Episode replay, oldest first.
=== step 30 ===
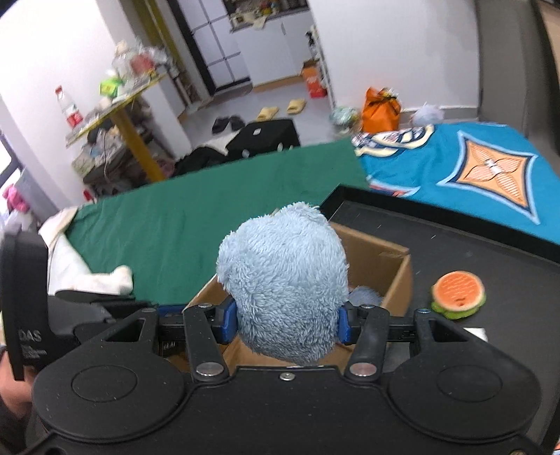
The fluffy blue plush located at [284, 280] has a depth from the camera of eleven centimetres.
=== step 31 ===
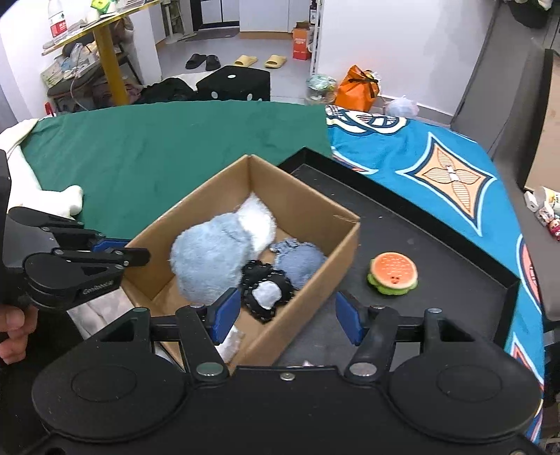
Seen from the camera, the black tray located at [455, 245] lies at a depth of thirty-three centimetres.
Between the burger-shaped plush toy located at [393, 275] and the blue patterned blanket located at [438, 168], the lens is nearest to the burger-shaped plush toy.
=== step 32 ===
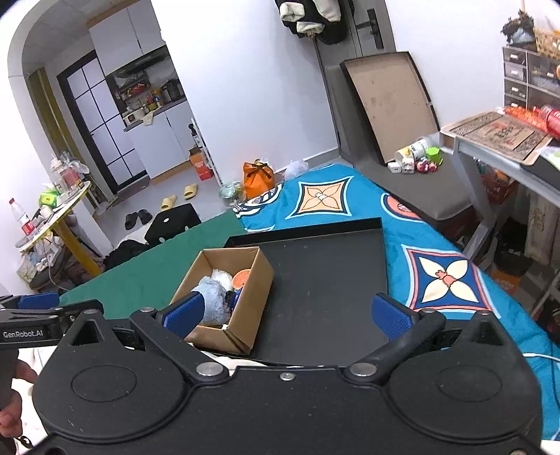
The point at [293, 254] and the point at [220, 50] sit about one hundred forty centimetres from each other.
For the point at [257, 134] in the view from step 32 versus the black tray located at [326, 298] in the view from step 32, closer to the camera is the black tray located at [326, 298] in the view from step 32.
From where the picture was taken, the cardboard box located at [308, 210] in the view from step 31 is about twenty-eight centimetres away.
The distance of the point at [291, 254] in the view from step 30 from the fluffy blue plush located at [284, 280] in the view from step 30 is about one centimetre.
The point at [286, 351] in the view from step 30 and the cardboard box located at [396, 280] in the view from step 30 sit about twelve centimetres from each other.
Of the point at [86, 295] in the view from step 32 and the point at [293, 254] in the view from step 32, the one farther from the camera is the point at [86, 295] in the view from step 32.
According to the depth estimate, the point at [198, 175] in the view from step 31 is forty-one centimetres from the camera.
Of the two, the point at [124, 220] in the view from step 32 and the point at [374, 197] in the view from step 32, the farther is the point at [124, 220] in the view from step 32.
